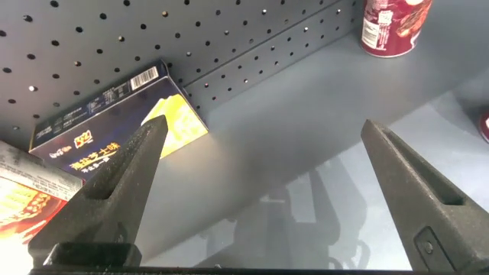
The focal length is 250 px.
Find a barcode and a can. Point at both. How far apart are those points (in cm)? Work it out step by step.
Barcode: pixel (148, 76), depth ≈ 26.3 cm
Can: pixel (394, 17), depth ≈ 28.2 cm
Offset in the image plane ≈ 27.8 cm
Depth offset = 28.2 − 26.3 = 1.9 cm
Distance = √(offset in the image plane² + depth offset²) = √(27.8² + 1.9²) = 27.9 cm
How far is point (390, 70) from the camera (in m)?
0.31
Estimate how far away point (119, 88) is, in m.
0.27
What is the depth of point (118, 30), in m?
0.24
